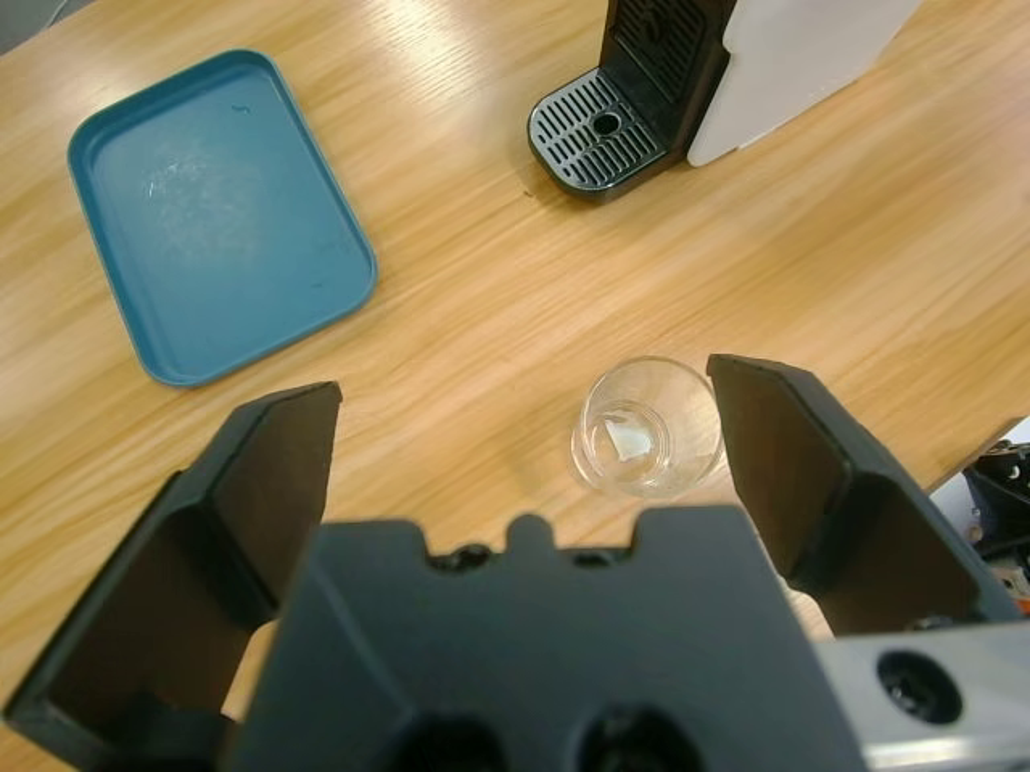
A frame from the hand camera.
| object width the teal tray @ (218, 208) | 17.3 cm |
